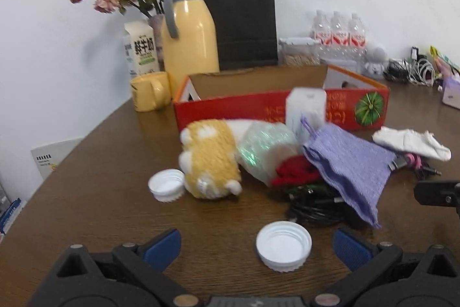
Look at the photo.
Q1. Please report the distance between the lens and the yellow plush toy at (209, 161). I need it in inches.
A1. The camera is separated from the yellow plush toy at (209, 161) by 8.5 inches.

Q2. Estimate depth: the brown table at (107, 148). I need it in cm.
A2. From the viewpoint of this photo, the brown table at (107, 148) is 37.0 centimetres away.

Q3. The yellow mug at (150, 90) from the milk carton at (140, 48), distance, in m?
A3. The actual distance between the yellow mug at (150, 90) and the milk carton at (140, 48) is close to 0.179 metres.

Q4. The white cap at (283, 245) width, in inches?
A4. Edge to edge, the white cap at (283, 245) spans 1.6 inches.

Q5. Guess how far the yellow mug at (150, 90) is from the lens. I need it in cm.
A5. The z-distance from the camera to the yellow mug at (150, 90) is 48.4 centimetres.

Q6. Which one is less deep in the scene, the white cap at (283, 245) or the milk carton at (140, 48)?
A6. Of the two, the white cap at (283, 245) and the milk carton at (140, 48), the one nearest the camera is the white cap.

